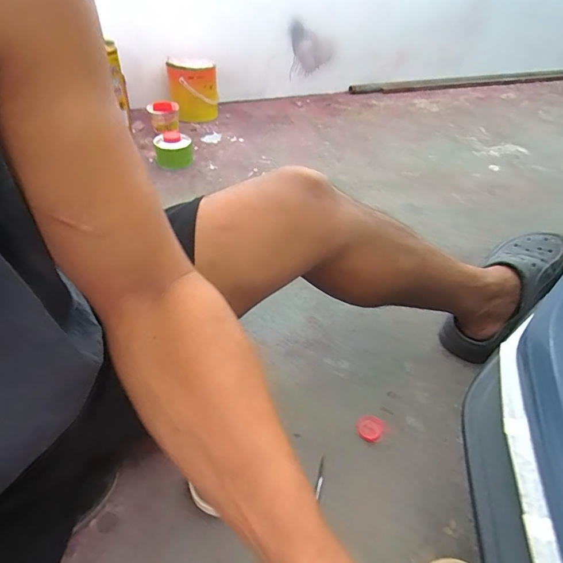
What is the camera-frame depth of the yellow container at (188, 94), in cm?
133.7
